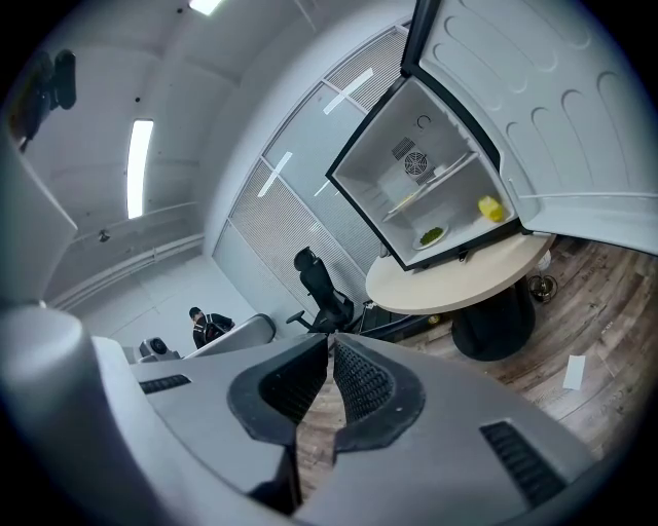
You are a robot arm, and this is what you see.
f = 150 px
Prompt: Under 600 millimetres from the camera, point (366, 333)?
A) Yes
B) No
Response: B) No

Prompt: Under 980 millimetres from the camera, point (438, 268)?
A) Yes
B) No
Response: A) Yes

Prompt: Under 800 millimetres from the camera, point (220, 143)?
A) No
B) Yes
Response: A) No

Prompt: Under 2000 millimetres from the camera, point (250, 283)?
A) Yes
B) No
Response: B) No

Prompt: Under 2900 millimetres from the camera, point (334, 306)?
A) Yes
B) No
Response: A) Yes

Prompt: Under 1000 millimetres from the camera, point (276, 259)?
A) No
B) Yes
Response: A) No

